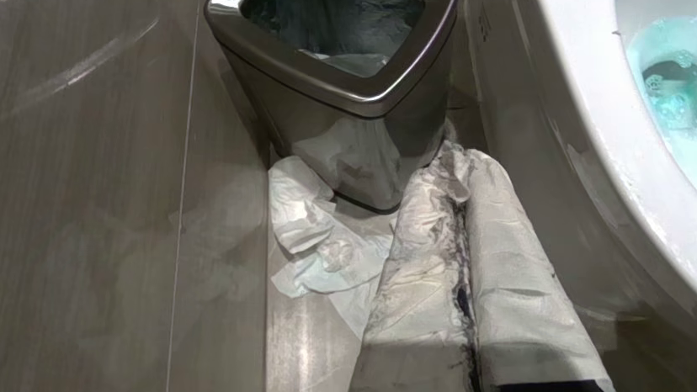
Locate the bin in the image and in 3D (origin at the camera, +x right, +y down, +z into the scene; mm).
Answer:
(335, 37), at (-14, -198, 697)

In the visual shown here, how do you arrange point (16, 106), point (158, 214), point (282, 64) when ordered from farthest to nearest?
point (282, 64), point (158, 214), point (16, 106)

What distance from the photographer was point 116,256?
1.301ft

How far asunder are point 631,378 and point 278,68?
1.871 feet

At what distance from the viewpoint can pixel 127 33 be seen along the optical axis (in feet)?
1.442

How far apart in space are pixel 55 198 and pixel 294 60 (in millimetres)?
261

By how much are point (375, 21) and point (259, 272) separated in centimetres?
35.4

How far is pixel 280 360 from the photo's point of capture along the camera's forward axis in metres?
0.736

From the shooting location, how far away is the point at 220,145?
2.058 feet

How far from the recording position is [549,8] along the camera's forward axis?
14.56 inches

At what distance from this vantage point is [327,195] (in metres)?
0.790

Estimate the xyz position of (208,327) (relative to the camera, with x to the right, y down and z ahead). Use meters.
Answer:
(-0.135, 0.129, 0.555)

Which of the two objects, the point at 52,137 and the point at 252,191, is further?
the point at 252,191

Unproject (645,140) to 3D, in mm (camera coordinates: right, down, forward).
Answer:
(185, -34, 327)

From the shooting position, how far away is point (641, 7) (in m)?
0.490

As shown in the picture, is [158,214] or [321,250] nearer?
[158,214]

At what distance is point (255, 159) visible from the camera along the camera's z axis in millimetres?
772

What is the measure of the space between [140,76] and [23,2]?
0.434 ft
